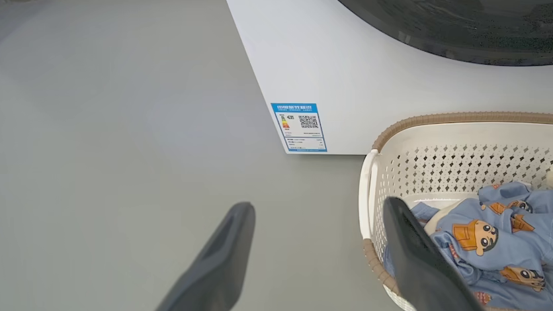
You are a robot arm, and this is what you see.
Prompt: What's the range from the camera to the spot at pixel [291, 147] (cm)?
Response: Its depth is about 51.6 centimeters.

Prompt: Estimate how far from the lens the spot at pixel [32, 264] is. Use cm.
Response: Depth: 54.9 centimeters.

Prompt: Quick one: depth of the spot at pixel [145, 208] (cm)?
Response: Its depth is about 55.4 centimeters.

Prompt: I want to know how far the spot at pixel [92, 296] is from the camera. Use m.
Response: Approximately 0.488 meters.

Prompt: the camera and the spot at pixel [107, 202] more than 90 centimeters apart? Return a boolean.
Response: False

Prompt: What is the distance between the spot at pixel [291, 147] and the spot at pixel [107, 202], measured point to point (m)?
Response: Close to 0.317 meters.

